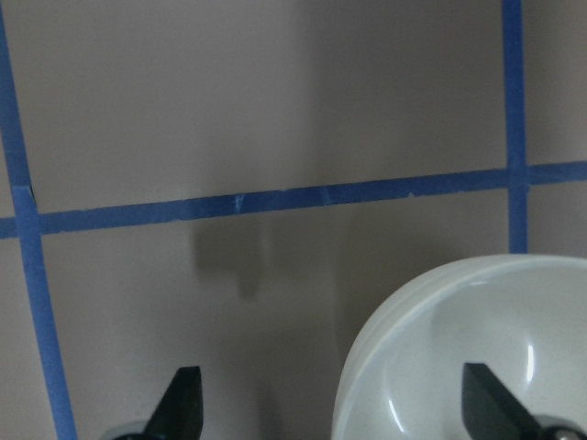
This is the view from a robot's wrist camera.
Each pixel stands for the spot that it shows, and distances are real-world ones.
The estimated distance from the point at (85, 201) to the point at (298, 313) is 0.114m.
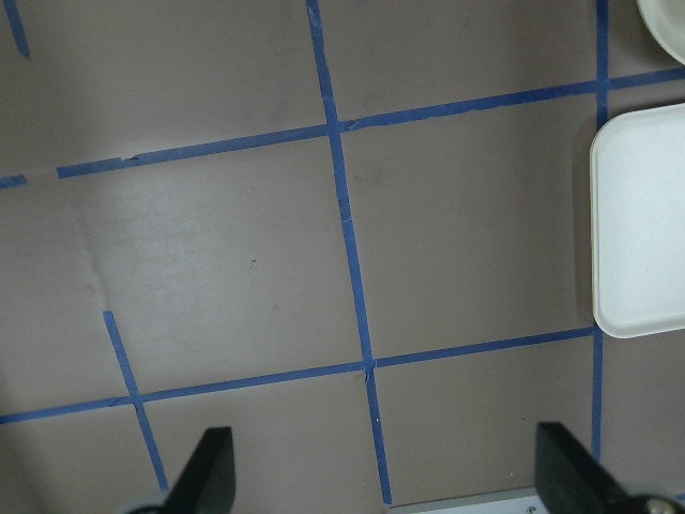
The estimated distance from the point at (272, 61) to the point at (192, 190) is 0.133m.
